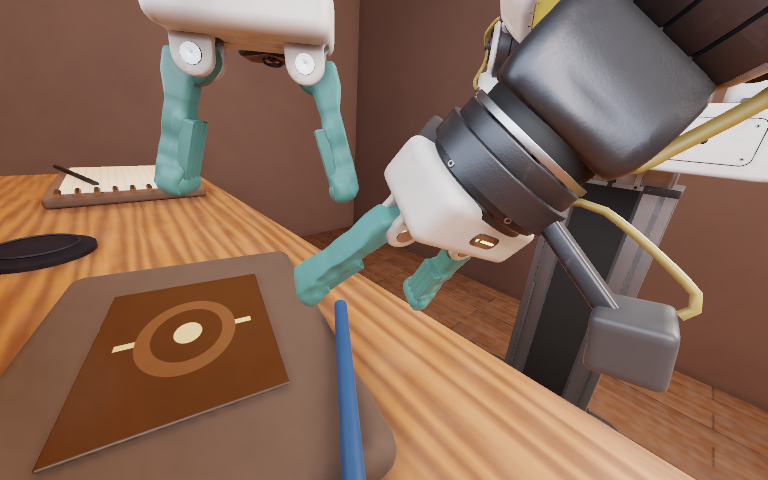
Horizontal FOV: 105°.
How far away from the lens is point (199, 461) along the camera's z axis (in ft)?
0.588

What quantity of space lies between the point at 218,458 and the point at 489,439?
0.653 feet

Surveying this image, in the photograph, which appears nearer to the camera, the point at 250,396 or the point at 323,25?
the point at 323,25

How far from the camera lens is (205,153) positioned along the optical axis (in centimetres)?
194.8

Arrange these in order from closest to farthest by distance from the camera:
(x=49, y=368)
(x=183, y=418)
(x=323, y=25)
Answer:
(x=323, y=25), (x=183, y=418), (x=49, y=368)

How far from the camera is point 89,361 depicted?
24.0cm

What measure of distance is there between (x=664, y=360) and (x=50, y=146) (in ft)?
7.564

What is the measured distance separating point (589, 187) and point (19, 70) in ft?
7.646

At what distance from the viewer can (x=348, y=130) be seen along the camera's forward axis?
2643 millimetres

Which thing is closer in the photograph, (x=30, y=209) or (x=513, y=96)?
(x=513, y=96)

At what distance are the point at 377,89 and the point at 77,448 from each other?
102.50 inches

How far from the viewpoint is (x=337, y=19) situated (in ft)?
7.447

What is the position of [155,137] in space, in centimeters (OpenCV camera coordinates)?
(-135.7, -60.9, 174.9)

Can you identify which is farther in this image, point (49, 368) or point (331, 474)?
point (49, 368)

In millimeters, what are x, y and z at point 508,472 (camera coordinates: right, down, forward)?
(92, 172, 218)

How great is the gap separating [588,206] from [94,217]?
900 millimetres

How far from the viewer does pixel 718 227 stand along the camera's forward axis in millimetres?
1195

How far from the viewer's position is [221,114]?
6.370ft

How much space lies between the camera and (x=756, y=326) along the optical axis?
117.5 cm

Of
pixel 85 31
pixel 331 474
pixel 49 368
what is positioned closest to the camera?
pixel 331 474

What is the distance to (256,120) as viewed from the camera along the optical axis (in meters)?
2.098

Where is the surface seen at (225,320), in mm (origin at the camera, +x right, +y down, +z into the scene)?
(-161, 82, 298)

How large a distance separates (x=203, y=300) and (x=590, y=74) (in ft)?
1.228
